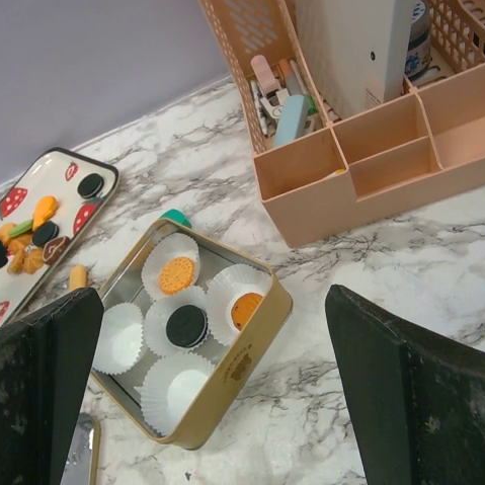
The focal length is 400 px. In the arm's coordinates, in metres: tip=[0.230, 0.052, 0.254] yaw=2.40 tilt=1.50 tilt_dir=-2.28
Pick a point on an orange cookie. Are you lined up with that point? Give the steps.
Orange cookie: pixel (177, 272)
Spot straight below the gripper: (340, 423)
Error right in the image ≈ -0.154 m
Error up in the image ≈ 0.174 m
Image right, in the arm's axes = (cos(yaw), sin(yaw)) = (cos(2.40), sin(2.40)) = (-0.737, 0.675)
Image up, in the arm's axes = (-sin(yaw), cos(yaw)) = (-0.675, -0.737)
Move = error right × image right + error up × image up = -0.154 × (-0.737, 0.675) + 0.174 × (-0.675, -0.737) = (-0.004, -0.232) m
Goal = tip + move = (0.230, 0.052) + (-0.004, -0.232) = (0.226, -0.180) m
Distance to move = √((-0.004)² + (-0.232)²) = 0.232 m
Lined up (within 0.02 m)? 0.232 ≥ 0.02, so no
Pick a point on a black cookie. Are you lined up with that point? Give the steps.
Black cookie: pixel (186, 327)
Spot straight below the gripper: (340, 423)
Error right in the image ≈ -0.141 m
Error up in the image ≈ 0.105 m
Image right, in the arm's axes = (cos(yaw), sin(yaw)) = (cos(2.40), sin(2.40)) = (-0.737, 0.675)
Image up, in the arm's axes = (-sin(yaw), cos(yaw)) = (-0.675, -0.737)
Move = error right × image right + error up × image up = -0.141 × (-0.737, 0.675) + 0.105 × (-0.675, -0.737) = (0.033, -0.173) m
Goal = tip + move = (0.230, 0.052) + (0.033, -0.173) = (0.263, -0.121) m
Distance to move = √(0.033² + (-0.173)²) = 0.176 m
Lined up (within 0.02 m)? 0.176 ≥ 0.02, so no
